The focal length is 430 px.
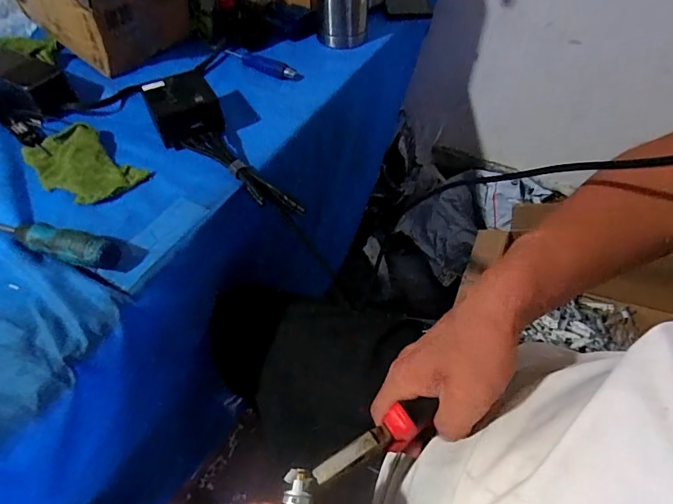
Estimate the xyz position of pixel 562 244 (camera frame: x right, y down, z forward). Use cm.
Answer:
(15.9, -0.6, 30.0)

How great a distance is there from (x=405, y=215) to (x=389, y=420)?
0.775 m

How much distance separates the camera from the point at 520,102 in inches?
33.18

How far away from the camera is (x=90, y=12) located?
0.526 meters

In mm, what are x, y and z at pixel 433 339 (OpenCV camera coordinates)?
(66, 60, 289)

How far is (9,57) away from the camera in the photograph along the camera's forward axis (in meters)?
0.548

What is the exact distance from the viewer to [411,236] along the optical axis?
1.009 meters

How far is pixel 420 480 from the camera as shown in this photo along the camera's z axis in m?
0.282

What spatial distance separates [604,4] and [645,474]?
74.5cm

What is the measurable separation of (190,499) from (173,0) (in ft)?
2.841

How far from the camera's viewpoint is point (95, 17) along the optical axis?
53.2cm

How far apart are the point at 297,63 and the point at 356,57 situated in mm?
105

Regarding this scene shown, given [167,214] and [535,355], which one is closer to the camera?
[535,355]

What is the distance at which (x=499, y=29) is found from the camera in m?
0.764

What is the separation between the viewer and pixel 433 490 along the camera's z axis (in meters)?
0.271

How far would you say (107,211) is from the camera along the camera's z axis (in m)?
0.431

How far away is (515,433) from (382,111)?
732 mm

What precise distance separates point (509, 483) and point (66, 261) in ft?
1.276

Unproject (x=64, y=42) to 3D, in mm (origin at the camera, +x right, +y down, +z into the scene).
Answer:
(-390, -300, 610)

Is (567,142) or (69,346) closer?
(69,346)

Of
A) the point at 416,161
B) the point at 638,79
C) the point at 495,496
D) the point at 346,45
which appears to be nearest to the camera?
the point at 495,496

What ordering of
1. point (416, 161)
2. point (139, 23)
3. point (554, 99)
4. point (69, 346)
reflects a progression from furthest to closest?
point (416, 161)
point (554, 99)
point (139, 23)
point (69, 346)

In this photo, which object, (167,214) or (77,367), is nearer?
(77,367)
